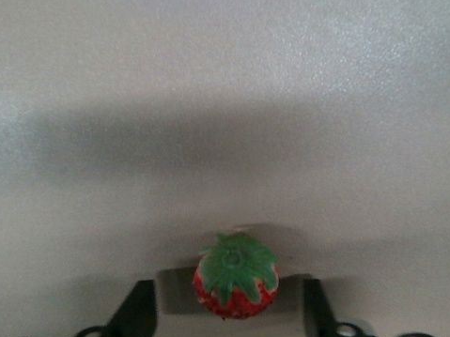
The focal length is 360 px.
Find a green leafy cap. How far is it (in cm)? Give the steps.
Position in the image: (237, 282)
Endpoints: (199, 271), (273, 265)
Size in the image = sqrt((273 - 199)**2 + (271 - 265)**2) = 74 px
Physical size ~ 2.8 cm
Distance from the camera = focal length * physical size / size in the image = 360 * 2.8 / 74 = 13.6 cm
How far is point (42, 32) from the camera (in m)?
0.14
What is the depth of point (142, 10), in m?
0.13
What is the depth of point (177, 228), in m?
0.15
